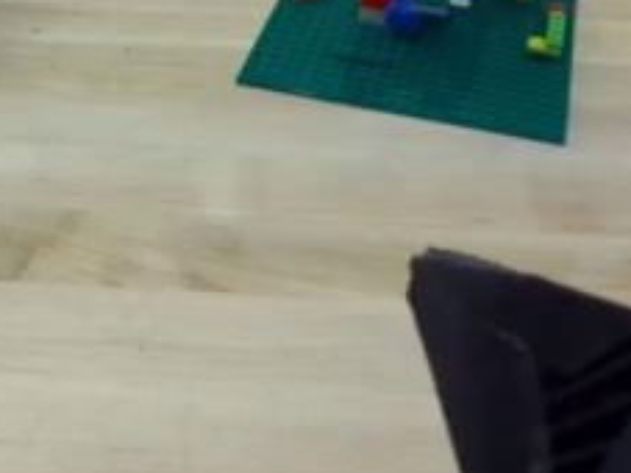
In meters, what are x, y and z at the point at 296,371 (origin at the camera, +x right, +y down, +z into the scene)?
(-0.008, 0.049, 0.374)

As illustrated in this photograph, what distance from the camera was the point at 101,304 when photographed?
1.276ft

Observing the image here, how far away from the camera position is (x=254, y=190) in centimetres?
44.9

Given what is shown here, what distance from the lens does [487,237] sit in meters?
0.44

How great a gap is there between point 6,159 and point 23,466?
169 millimetres

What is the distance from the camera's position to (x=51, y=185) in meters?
0.44

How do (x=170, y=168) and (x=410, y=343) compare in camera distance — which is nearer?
(x=410, y=343)

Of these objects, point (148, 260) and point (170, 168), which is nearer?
point (148, 260)

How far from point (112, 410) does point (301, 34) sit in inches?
10.50

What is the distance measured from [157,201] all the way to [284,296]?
0.252 feet

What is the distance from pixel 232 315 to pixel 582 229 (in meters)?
0.16

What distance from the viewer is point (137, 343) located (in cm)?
37.6

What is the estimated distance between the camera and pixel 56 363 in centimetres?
36.5

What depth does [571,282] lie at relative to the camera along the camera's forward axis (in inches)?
16.72

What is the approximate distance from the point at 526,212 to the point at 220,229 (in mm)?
132

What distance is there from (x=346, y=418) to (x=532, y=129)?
202 millimetres

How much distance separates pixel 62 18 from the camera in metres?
0.55

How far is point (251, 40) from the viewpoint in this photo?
1.782 ft

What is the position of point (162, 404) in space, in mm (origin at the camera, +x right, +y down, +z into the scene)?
(-54, 59, 357)

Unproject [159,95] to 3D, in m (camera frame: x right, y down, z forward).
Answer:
(-0.078, -0.070, 0.498)
